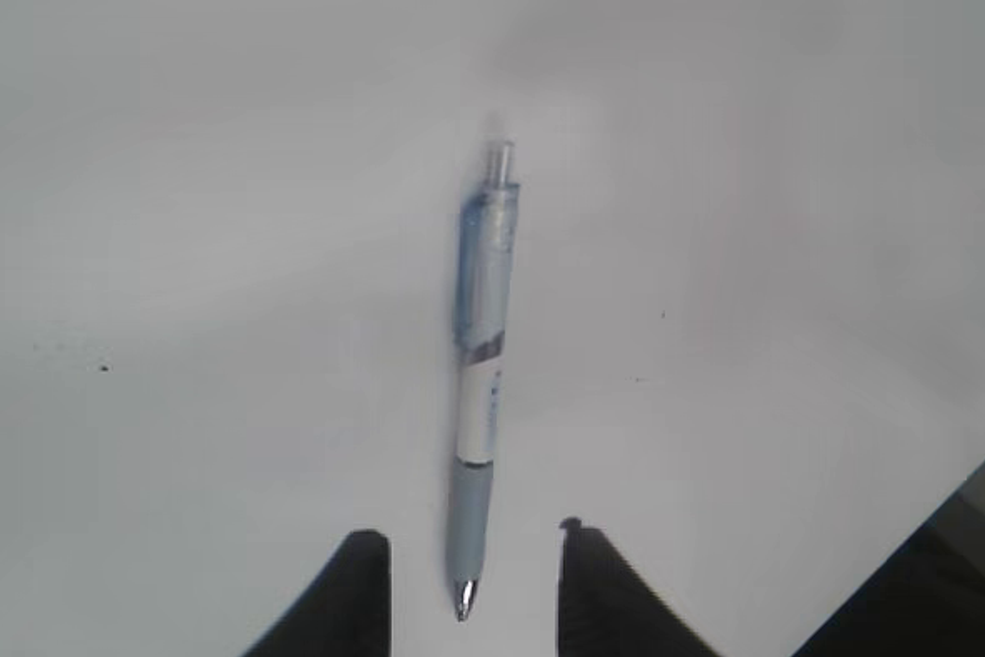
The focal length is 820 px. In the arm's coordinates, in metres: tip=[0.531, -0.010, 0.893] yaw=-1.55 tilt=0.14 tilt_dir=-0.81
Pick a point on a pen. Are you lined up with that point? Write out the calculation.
Pen: pixel (487, 217)
Where the gripper would land: (424, 361)
Error right in the picture ≈ 0.017 m
Error up in the picture ≈ 0.044 m
Picture right, in the arm's axes = (cos(yaw), sin(yaw)) = (cos(-1.55), sin(-1.55)) = (0.021, -1.000)
Picture up, in the arm's axes = (-sin(yaw), cos(yaw)) = (1.000, 0.021)
Move = error right × picture right + error up × picture up = 0.017 × (0.021, -1.000) + 0.044 × (1.000, 0.021) = (0.044, -0.016) m
New position = tip + move = (0.531, -0.010) + (0.044, -0.016) = (0.575, -0.026) m
Length of the move = √(0.044² + (-0.016)²) = 0.047 m
Lined up (within 0.02 m)? 0.047 ≥ 0.02, so no
